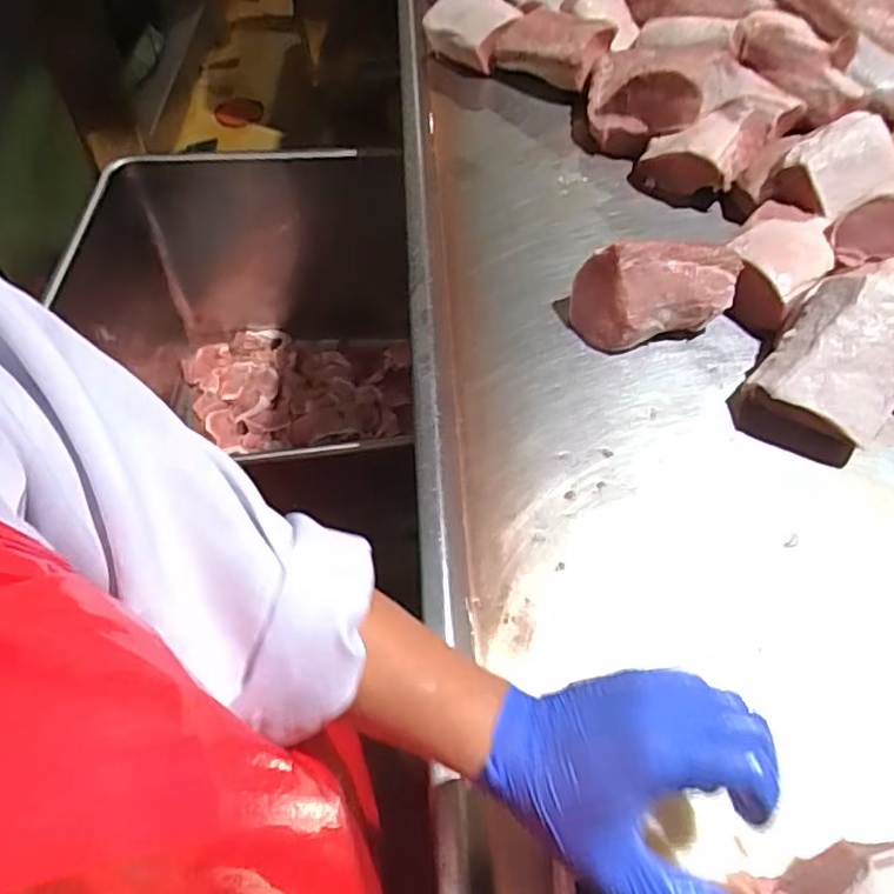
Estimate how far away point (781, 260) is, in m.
0.781
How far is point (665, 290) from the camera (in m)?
0.730
